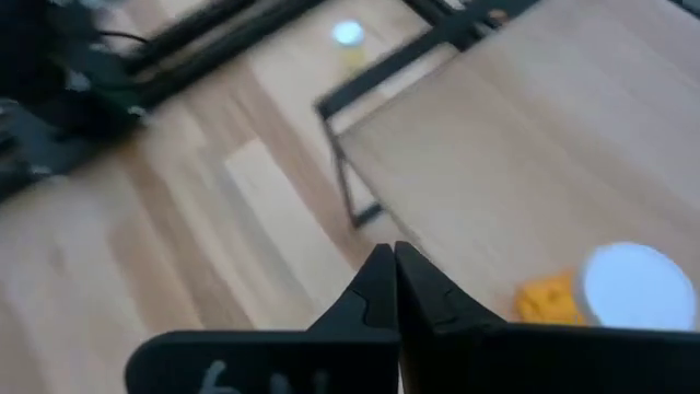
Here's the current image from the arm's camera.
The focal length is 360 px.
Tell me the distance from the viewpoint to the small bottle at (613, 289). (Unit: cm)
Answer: 9.2 centimetres
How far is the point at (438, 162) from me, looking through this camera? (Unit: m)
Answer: 0.173 metres
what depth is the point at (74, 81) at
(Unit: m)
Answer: 0.328 metres
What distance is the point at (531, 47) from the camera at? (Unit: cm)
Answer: 19.0 centimetres
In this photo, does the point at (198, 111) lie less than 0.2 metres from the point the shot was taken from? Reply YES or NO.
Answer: NO
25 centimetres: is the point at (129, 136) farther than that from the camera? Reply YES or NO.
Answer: YES
